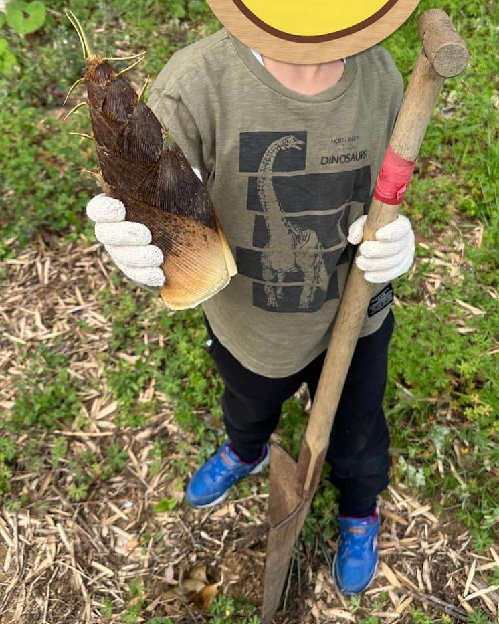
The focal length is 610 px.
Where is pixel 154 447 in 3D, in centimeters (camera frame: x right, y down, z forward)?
(-38, 54, 250)

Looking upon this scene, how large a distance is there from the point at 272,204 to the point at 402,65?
240 cm

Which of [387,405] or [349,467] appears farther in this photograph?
[387,405]

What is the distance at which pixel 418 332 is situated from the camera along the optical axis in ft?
8.54

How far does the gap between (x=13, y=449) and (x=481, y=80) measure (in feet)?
9.99

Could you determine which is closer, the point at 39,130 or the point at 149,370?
the point at 149,370

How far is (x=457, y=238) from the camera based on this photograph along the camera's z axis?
9.58ft

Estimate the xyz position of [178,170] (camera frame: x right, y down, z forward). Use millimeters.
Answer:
(-138, -273, 1164)

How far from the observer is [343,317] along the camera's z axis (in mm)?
1444

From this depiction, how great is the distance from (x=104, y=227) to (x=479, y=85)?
2.92 meters

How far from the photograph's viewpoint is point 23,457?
2482 mm

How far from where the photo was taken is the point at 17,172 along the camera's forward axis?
311 cm

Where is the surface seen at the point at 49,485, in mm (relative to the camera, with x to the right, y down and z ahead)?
(-774, 665, 2435)

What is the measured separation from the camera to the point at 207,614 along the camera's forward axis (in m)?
2.11

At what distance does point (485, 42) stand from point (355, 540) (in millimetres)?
2929

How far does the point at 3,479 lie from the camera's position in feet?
7.91

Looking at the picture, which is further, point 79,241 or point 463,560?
point 79,241

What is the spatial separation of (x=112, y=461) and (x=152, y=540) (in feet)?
1.15

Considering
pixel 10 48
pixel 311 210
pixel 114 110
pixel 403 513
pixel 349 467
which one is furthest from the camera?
pixel 10 48

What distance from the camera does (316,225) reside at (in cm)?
141

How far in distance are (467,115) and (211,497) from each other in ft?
7.83

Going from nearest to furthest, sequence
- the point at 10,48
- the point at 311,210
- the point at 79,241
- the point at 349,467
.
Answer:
the point at 311,210, the point at 349,467, the point at 79,241, the point at 10,48

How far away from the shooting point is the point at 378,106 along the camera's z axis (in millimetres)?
1367
